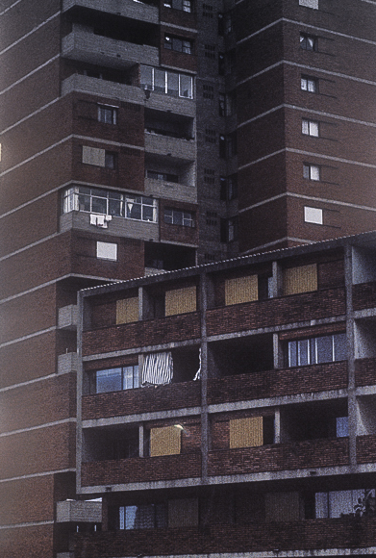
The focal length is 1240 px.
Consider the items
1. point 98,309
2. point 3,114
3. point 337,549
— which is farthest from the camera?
point 98,309

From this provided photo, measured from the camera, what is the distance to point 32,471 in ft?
204

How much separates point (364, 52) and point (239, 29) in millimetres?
9825

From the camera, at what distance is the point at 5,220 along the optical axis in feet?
209

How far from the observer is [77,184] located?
2489 inches

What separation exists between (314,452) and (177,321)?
9508mm

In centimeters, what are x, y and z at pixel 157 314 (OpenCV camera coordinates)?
(-143, 163, 5737)

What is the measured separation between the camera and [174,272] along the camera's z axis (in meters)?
56.3

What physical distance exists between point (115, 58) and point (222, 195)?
9.89 meters

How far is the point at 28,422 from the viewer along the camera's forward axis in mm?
63118

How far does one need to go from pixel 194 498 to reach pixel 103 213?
17.0 meters

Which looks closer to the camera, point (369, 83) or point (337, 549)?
point (337, 549)

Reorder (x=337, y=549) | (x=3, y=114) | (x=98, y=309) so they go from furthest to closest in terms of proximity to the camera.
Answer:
(x=98, y=309) > (x=337, y=549) > (x=3, y=114)

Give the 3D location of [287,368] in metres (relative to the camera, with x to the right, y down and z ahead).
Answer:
(4.01, 3.65, 50.26)

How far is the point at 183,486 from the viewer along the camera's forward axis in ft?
172

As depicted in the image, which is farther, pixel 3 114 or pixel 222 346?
pixel 222 346

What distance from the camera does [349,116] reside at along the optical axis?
66732mm

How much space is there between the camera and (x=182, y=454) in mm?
52814

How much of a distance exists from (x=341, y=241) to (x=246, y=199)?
18.8 m

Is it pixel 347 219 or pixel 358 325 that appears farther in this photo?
pixel 347 219

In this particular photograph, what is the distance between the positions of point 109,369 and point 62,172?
38.9 ft

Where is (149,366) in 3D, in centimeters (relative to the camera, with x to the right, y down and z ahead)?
(-171, 388, 5516)

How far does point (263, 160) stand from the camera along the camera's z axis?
2667 inches
